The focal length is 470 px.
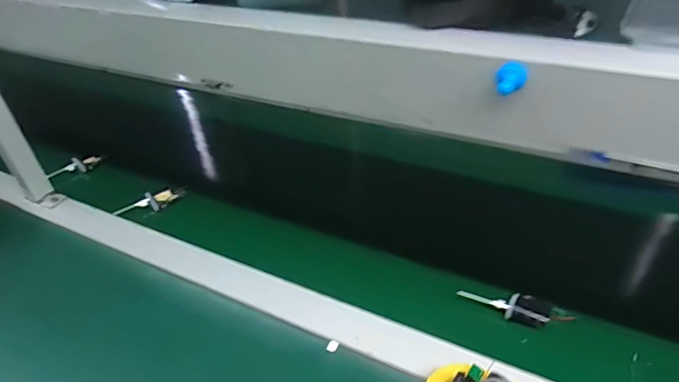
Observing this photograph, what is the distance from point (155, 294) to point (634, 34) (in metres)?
0.550

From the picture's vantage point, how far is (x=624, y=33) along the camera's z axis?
30.9 centimetres

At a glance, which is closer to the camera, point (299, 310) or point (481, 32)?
point (481, 32)

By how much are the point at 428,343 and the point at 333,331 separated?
0.376 ft

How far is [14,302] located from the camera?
1.873ft

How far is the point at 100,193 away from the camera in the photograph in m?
0.889

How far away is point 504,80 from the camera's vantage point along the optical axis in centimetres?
30.2

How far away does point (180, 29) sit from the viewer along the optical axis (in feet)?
3.799

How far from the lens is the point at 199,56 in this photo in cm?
123.5

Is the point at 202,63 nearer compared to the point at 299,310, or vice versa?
the point at 299,310

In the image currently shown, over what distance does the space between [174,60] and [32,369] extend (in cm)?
85.3

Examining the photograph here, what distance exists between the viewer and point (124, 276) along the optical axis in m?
0.576

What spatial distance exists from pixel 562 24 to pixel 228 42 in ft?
3.426

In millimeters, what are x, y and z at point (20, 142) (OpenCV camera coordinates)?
(-489, -75, 714)

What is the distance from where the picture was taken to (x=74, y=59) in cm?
95.7

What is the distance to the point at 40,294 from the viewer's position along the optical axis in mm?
568

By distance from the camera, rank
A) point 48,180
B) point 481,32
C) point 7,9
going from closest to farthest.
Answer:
point 481,32
point 7,9
point 48,180

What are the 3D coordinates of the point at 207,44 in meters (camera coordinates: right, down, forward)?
(-0.338, -0.374, 1.191)

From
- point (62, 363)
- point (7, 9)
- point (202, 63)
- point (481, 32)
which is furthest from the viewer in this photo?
point (202, 63)

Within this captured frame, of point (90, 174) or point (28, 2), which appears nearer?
point (28, 2)

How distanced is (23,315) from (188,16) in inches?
16.15

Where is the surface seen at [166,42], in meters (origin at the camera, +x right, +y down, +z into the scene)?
(-0.429, -0.367, 1.156)

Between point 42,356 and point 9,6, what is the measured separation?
525mm
